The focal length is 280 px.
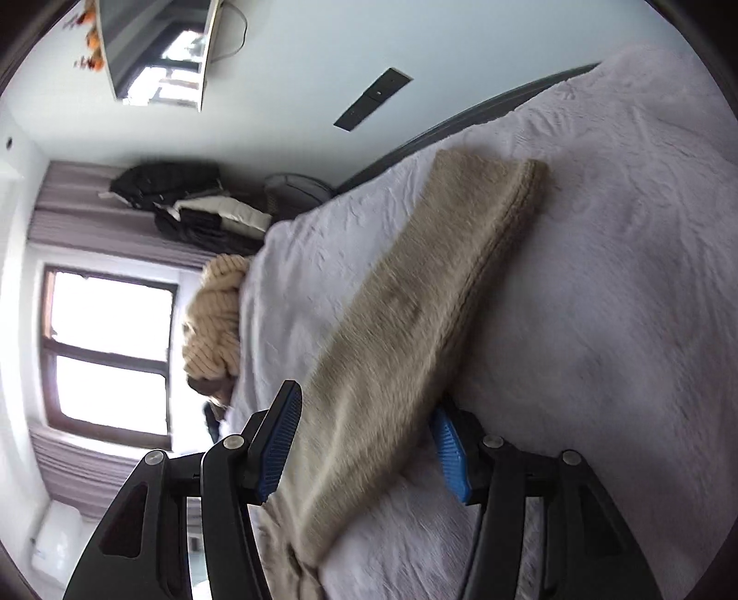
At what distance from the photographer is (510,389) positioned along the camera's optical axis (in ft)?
0.29

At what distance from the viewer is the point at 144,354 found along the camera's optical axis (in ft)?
5.43

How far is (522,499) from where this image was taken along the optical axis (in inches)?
1.95

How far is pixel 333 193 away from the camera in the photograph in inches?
65.05

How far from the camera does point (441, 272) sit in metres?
0.12

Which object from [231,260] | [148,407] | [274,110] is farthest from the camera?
[148,407]

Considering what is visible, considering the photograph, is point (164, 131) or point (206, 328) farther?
point (164, 131)

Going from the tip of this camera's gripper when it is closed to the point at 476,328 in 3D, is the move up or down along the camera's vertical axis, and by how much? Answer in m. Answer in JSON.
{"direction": "up", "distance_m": 0.031}

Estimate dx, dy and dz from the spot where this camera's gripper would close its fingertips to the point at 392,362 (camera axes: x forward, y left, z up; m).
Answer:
(0.001, -0.013, 0.014)

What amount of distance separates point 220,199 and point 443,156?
5.118 ft

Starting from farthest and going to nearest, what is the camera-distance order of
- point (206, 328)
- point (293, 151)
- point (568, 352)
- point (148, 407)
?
1. point (148, 407)
2. point (293, 151)
3. point (206, 328)
4. point (568, 352)

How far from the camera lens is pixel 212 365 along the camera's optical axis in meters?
0.62

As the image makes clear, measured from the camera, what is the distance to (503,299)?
0.322 feet

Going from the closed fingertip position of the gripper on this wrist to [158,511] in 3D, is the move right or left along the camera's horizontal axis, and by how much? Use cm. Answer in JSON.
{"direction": "left", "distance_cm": 5.2}

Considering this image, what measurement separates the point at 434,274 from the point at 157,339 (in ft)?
7.33

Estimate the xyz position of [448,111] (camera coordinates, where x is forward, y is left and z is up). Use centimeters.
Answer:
(82.1, -32.1, 75.3)

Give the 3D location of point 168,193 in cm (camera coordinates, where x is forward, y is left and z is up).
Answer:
(127.2, 114.4, 71.0)

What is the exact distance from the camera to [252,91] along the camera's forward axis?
749 mm

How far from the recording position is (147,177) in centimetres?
119.0

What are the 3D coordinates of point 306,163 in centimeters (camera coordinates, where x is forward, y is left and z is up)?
(136.5, 30.2, 81.7)

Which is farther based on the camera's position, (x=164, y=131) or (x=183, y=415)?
(x=183, y=415)

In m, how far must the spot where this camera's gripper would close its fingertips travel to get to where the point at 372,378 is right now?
0.01

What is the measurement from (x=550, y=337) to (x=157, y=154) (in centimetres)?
188.1

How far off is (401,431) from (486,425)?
0.04 metres

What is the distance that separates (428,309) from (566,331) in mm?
59

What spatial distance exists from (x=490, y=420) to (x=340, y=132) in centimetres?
128.8

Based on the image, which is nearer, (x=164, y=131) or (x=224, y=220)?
(x=164, y=131)
